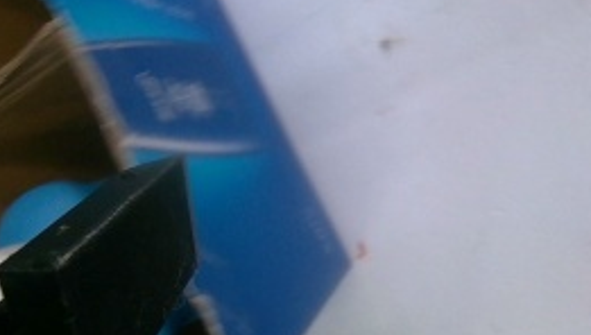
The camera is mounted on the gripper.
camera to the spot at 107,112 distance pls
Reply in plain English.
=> The spot at 107,112 has a depth from the camera of 17.7 centimeters.
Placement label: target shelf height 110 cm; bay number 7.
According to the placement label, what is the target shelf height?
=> 110 cm
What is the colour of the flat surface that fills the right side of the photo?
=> The flat surface on the right side is white.
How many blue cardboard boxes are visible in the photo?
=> One
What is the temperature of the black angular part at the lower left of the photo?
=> The temperature of the black angular part cannot be determined from the photo.
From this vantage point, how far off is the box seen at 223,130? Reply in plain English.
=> The camera is separated from the box seen at 223,130 by 25.0 centimeters.
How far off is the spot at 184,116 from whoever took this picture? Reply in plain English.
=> The camera sees the spot at 184,116 at a depth of 22.2 centimeters.
